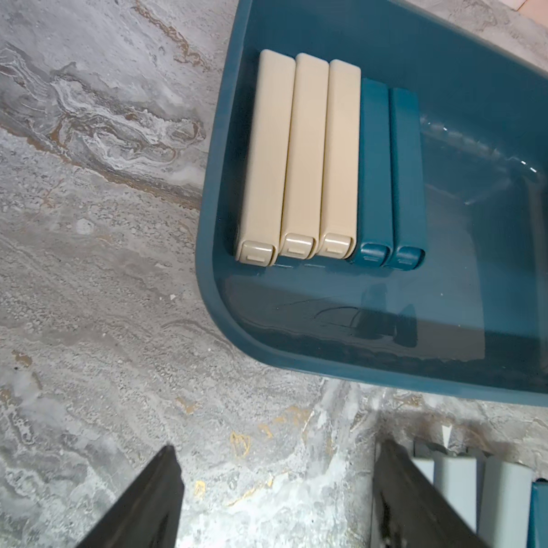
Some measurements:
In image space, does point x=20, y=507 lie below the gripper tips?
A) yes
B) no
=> A)
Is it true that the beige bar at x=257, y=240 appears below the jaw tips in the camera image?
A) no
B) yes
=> A)
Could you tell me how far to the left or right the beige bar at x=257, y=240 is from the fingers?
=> 14 mm left
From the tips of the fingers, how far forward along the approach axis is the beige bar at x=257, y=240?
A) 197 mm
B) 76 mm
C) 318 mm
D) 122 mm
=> D)
